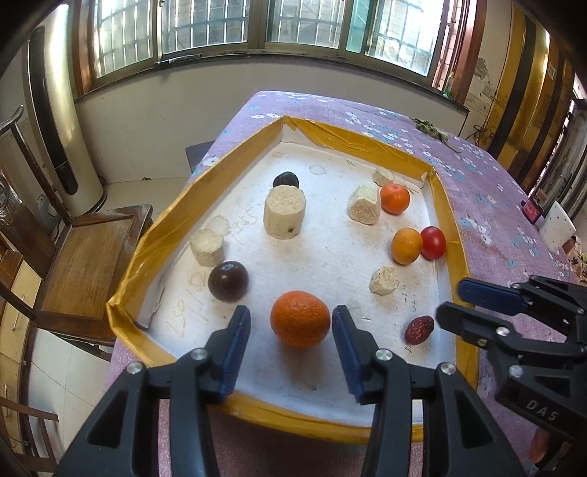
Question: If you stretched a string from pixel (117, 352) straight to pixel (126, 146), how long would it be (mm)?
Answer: roughly 1716mm

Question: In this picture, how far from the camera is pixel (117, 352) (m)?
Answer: roughly 0.115m

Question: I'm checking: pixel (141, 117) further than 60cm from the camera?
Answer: yes

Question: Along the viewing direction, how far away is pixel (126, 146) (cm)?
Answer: roughly 117.6cm

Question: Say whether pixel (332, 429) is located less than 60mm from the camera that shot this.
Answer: no

